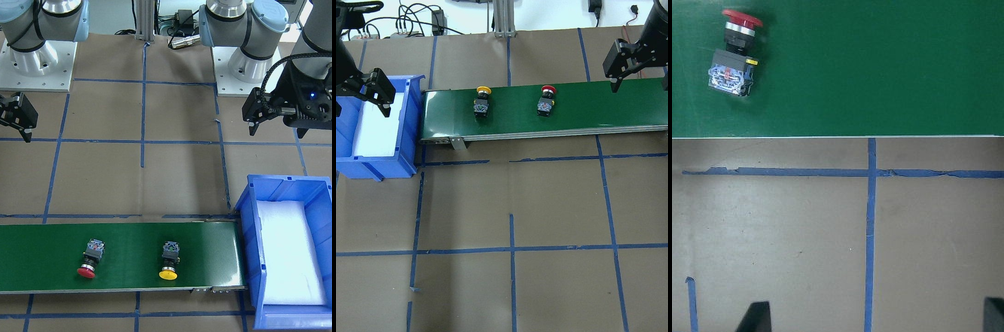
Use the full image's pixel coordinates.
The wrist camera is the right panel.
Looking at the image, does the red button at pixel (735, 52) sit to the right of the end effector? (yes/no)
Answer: no
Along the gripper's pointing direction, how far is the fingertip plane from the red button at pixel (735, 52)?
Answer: about 218 millimetres
